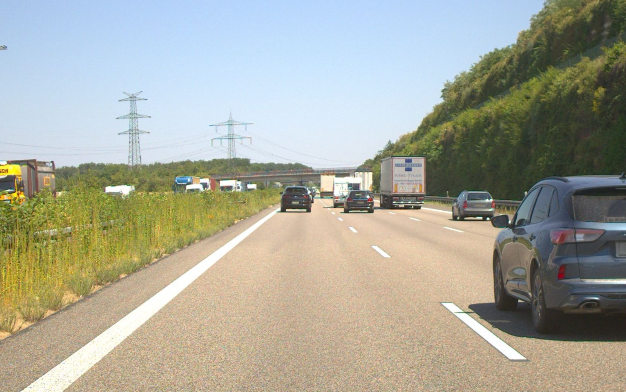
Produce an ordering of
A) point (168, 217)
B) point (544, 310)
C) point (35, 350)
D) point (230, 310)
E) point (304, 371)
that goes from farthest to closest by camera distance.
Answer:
point (168, 217) > point (230, 310) > point (544, 310) > point (35, 350) > point (304, 371)

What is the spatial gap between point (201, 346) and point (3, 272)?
385 cm

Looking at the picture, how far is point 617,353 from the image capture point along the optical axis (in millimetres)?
12483

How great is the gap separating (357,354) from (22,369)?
123 inches

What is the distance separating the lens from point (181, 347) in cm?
1277

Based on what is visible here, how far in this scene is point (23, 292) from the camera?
16683 millimetres

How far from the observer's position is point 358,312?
16747 millimetres

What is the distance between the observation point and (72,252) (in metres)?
20.5

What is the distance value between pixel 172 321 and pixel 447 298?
4.97 metres

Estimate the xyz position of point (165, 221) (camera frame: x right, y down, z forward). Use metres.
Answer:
(-3.59, 0.62, 32.57)

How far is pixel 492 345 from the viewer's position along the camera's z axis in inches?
513

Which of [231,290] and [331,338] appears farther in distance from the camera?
[231,290]

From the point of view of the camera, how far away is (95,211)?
82.9 feet

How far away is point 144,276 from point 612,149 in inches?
2195

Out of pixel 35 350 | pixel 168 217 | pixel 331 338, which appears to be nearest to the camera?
pixel 35 350

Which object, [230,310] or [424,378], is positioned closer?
[424,378]

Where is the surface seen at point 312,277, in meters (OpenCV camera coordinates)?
(-0.01, 1.38, 23.01)

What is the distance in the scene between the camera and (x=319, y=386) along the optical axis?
404 inches

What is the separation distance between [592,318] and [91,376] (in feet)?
15.0

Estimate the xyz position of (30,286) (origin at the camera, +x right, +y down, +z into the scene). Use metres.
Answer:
(-3.51, 1.12, 16.69)

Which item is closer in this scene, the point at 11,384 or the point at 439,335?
the point at 11,384

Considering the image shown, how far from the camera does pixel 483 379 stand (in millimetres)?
10691

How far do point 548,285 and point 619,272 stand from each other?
2014 millimetres
